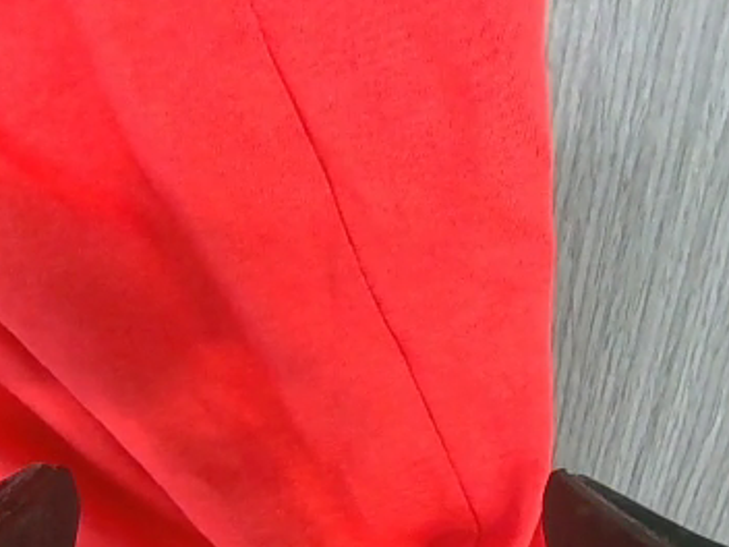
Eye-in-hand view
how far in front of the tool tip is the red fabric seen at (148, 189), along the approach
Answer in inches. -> Something like 2.1 in.
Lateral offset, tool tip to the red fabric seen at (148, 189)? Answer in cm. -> Approximately 3.2 cm to the left.
